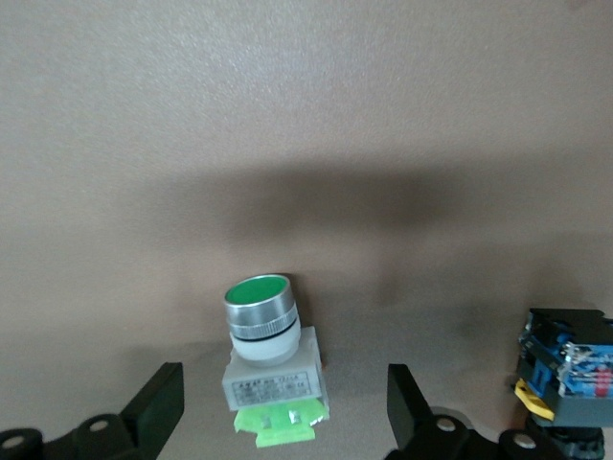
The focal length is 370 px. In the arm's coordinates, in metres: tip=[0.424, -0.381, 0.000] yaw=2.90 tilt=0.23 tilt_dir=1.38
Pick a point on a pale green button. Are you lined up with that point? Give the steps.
Pale green button: at (261, 331)
Where the gripper would land: (286, 374)
Gap right in the picture ≈ -0.008 m
Gap up in the picture ≈ 0.031 m
Picture right, in the arm's axes = (cos(yaw), sin(yaw)) = (cos(2.90), sin(2.90)) = (-0.971, 0.239)
Picture up, in the arm's axes = (-sin(yaw), cos(yaw)) = (-0.239, -0.971)
Move = gap right × picture right + gap up × picture up = -0.008 × (-0.971, 0.239) + 0.031 × (-0.239, -0.971) = (0.000, -0.032) m
New position = tip + move = (0.424, -0.381) + (0.000, -0.032) = (0.424, -0.413) m
Distance to move = √(0.000² + (-0.032)²) = 0.032 m
Lined up (within 0.02 m)? 0.032 ≥ 0.02, so no
